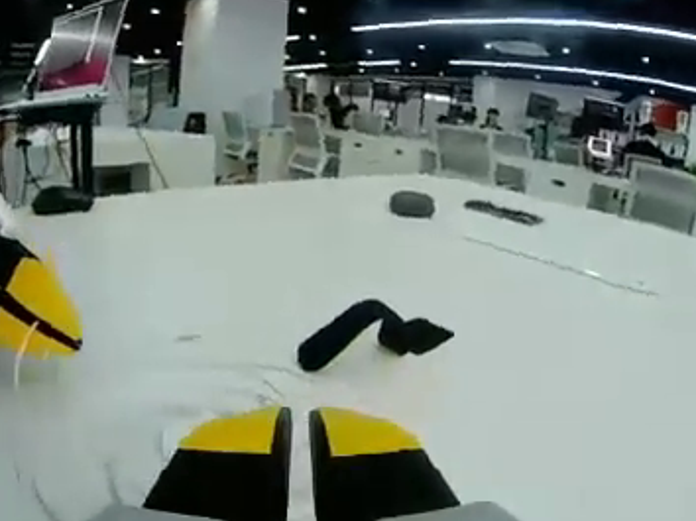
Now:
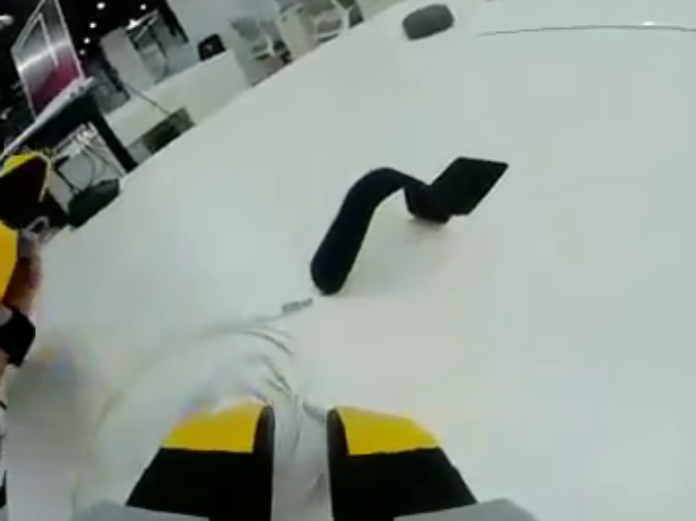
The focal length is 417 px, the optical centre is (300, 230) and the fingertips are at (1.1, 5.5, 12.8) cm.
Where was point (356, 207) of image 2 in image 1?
[350, 320]
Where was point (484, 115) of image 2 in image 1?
[444, 296]
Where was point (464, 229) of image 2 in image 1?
[416, 365]
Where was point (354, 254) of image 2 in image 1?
[338, 351]
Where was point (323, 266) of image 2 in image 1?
[310, 350]
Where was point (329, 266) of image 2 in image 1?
[315, 352]
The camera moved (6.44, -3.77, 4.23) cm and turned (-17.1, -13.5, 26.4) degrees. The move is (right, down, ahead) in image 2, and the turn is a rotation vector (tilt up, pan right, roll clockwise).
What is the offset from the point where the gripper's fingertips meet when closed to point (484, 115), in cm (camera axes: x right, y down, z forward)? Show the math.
Match in image 1: (444, 296)
Lens distortion: too large to triangulate
Depth: about 25.6 cm
Right of the camera: about 12.6 cm
Down from the camera: about -7.9 cm
From the fingertips = (right, down, depth) - fingertips = (12.6, -7.9, 25.6) - (1.1, 5.5, 12.8) = (11.5, -13.4, 12.8) cm
Is that point where the fingertips would close? no
